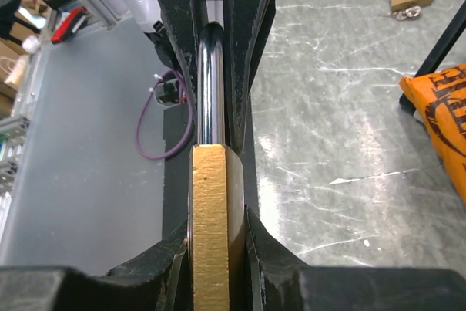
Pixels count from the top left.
how much distance between gripper fingers and the orange bag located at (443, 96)
Tell me briefly. roughly 32.4 centimeters
